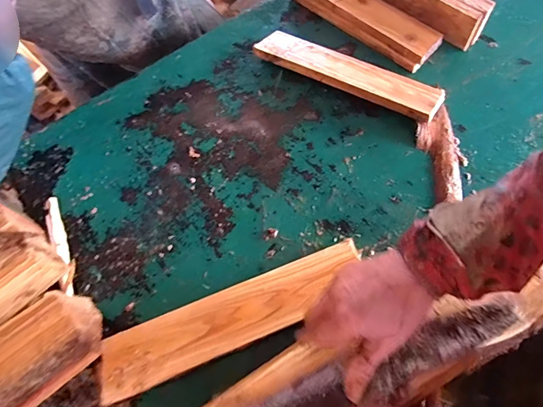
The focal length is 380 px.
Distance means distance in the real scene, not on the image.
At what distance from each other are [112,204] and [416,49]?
22.66 inches

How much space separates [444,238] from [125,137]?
543mm

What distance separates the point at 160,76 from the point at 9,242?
387 millimetres

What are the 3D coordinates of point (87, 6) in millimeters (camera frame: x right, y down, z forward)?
(-330, -358, 683)

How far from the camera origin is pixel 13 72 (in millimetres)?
503

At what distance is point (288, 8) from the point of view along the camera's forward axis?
0.766 meters

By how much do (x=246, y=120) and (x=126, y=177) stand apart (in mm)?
214

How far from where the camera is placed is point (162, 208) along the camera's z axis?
0.594 m

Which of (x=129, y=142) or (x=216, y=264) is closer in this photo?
(x=216, y=264)

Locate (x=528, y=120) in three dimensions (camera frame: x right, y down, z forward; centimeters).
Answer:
(43.6, -14.0, 59.1)

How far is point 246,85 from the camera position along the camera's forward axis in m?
0.683

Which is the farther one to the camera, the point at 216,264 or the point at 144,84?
the point at 144,84

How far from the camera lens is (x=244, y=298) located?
0.500 meters

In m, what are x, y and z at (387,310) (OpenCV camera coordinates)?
(0.100, 0.091, 0.324)

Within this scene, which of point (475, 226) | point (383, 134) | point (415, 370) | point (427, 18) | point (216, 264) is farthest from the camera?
point (427, 18)

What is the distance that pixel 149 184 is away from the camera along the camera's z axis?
614 mm

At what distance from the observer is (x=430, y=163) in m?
0.579

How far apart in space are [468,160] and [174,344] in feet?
1.647

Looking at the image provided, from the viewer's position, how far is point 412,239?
34.5 centimetres

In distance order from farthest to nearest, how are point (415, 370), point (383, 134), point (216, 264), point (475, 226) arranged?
1. point (383, 134)
2. point (216, 264)
3. point (415, 370)
4. point (475, 226)

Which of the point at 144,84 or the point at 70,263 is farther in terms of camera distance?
the point at 144,84

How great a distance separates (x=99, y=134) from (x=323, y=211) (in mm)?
410

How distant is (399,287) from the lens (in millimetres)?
325
